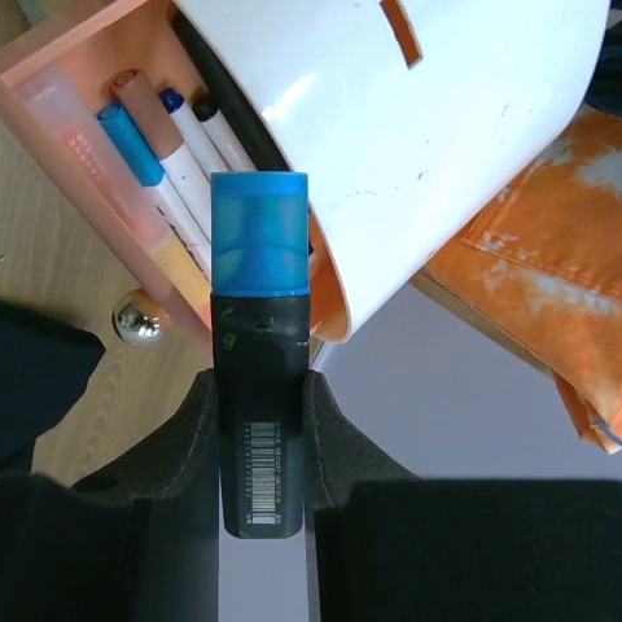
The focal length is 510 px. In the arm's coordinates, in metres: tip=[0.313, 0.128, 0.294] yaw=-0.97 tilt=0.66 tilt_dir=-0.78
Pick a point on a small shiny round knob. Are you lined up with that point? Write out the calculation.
Small shiny round knob: at (141, 323)
Going straight down, the gripper lands at: (266, 380)
Gap right in the image ≈ -0.012 m
Gap up in the image ≈ -0.021 m, ignoring height (the point only appears above the landing spot because of the viewpoint)
Image right, in the arm's axes = (cos(yaw), sin(yaw)) = (cos(-0.97), sin(-0.97)) = (0.565, -0.825)
Image up, in the arm's axes = (-sin(yaw), cos(yaw)) = (0.825, 0.565)
Move = gap right × image right + gap up × image up = -0.012 × (0.565, -0.825) + (-0.021) × (0.825, 0.565) = (-0.024, -0.002) m
Target = tip + move = (0.313, 0.128) + (-0.024, -0.002) = (0.289, 0.126) m
Length of the move = √((-0.024)² + (-0.002)²) = 0.024 m
Lined up (within 0.02 m)? 0.024 ≥ 0.02, so no
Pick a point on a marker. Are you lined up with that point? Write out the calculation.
Marker: at (259, 242)
Going straight down, the gripper lands at: (266, 380)
Gap right in the image ≈ 0.007 m
Gap up in the image ≈ 0.040 m
Image right, in the arm's axes = (cos(yaw), sin(yaw)) = (cos(-0.97), sin(-0.97)) = (0.565, -0.825)
Image up, in the arm's axes = (-sin(yaw), cos(yaw)) = (0.825, 0.565)
Move = gap right × image right + gap up × image up = 0.007 × (0.565, -0.825) + 0.040 × (0.825, 0.565) = (0.037, 0.017) m
Target = tip + move = (0.313, 0.128) + (0.037, 0.017) = (0.350, 0.145) m
Length of the move = √(0.037² + 0.017²) = 0.041 m
Lined up (within 0.02 m)? 0.041 ≥ 0.02, so no
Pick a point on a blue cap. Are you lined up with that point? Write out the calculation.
Blue cap: at (259, 207)
Going straight down, the gripper lands at: (266, 380)
Gap right in the image ≈ 0.011 m
Gap up in the image ≈ 0.047 m
Image right, in the arm's axes = (cos(yaw), sin(yaw)) = (cos(-0.97), sin(-0.97)) = (0.565, -0.825)
Image up, in the arm's axes = (-sin(yaw), cos(yaw)) = (0.825, 0.565)
Move = gap right × image right + gap up × image up = 0.011 × (0.565, -0.825) + 0.047 × (0.825, 0.565) = (0.045, 0.017) m
Target = tip + move = (0.313, 0.128) + (0.045, 0.017) = (0.358, 0.145) m
Length of the move = √(0.045² + 0.017²) = 0.048 m
Lined up (within 0.02 m)? 0.048 ≥ 0.02, so no
